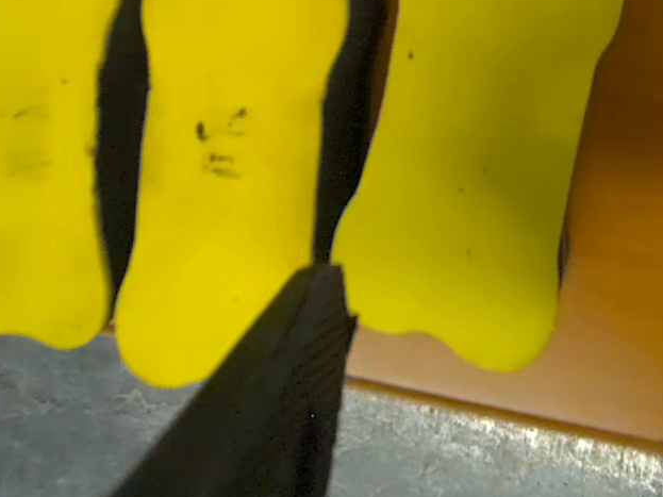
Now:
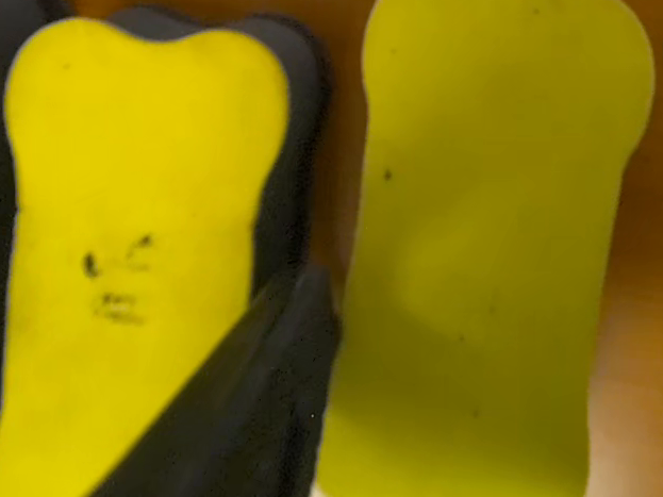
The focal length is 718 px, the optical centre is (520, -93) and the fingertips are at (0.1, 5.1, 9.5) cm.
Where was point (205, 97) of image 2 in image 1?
[286, 2]
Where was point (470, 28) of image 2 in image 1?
out of view
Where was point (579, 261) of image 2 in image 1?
[557, 130]
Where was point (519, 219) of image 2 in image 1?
[518, 96]
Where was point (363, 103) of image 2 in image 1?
[396, 3]
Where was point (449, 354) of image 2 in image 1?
[449, 204]
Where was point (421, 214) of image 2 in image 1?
[435, 89]
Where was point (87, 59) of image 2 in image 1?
out of view
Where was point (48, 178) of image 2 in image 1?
[172, 63]
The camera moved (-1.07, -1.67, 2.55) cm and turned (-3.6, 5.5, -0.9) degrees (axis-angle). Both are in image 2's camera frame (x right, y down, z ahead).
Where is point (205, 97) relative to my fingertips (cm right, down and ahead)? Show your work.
Match in image 1: (286, 2)
Lens distortion: small
With the camera's turn undone = (286, 2) rotated by (3.6, -5.5, 0.9) degrees = (208, -45)
Disparity in y = -45 - 97 = -142 px
Pixels from centre = -45 - (-93) = 48 px
Depth = (focal length × move down - pixels from centre × move ahead) / disparity = (718 × (-1.67) - 48 × 2.55) / (-142) = (-1199.06 - 122.4) / (-142) = -1321.46 / (-142) = 9.3 cm
Right of the camera ≈ -4.1 cm
Down from the camera ≈ 2.3 cm
From the fingertips = (right, down, depth) - fingertips = (-4.1, 2.3, 9.3) - (0.1, 5.1, 9.5) = (-4.2, -2.8, -0.2) cm
If I closed now, would that point be between the fingertips? no
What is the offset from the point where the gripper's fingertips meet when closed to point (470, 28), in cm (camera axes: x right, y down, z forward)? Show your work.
Match in image 1: out of view, so can't triangulate
Depth by eye ≈ 9.7 cm
Right of the camera = (x - centre x) × depth / focal length = (470 - 520) × 9.7 / 718 = -0.7 cm
Down from the camera = (y - centre y) × depth / focal length = (28 - (-93)) × 9.7 / 718 = 1.6 cm
From the fingertips = (right, down, depth) - fingertips = (-0.7, 1.6, 9.7) - (0.1, 5.1, 9.5) = (-0.8, -3.5, 0.2) cm
If I closed now, would that point be between the fingertips? no
